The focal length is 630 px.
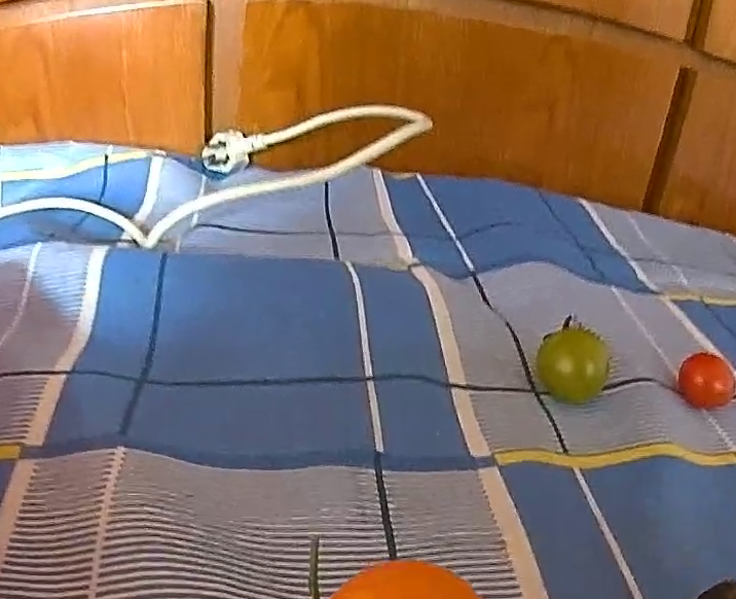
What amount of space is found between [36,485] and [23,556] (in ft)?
0.103

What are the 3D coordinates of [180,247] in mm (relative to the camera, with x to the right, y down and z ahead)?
(-107, -33, 355)

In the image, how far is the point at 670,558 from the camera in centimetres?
18.9

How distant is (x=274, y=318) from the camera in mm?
294

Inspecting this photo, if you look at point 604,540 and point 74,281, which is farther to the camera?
point 74,281

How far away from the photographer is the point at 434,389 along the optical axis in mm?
266

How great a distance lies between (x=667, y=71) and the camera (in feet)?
1.612

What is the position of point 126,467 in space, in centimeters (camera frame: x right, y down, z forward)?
(-8.5, 5.5, 20.5)

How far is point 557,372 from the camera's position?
0.264m

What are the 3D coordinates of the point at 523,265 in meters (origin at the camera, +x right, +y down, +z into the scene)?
(0.091, -0.023, 0.368)

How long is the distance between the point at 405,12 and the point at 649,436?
0.357 meters

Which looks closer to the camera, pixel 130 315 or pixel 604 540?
pixel 604 540

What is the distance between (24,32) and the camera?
1.332 ft

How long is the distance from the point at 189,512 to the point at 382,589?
0.371ft

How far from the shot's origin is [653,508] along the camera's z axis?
211 mm

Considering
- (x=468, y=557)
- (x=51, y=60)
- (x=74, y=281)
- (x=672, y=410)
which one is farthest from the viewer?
(x=51, y=60)

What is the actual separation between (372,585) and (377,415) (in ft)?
0.486

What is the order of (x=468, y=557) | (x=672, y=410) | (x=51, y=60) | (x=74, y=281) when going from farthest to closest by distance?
1. (x=51, y=60)
2. (x=74, y=281)
3. (x=672, y=410)
4. (x=468, y=557)

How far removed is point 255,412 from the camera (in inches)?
9.47

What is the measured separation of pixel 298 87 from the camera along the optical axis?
1.542 feet

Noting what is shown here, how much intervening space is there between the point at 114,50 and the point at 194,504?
37.8 centimetres

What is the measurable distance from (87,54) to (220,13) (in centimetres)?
10.2
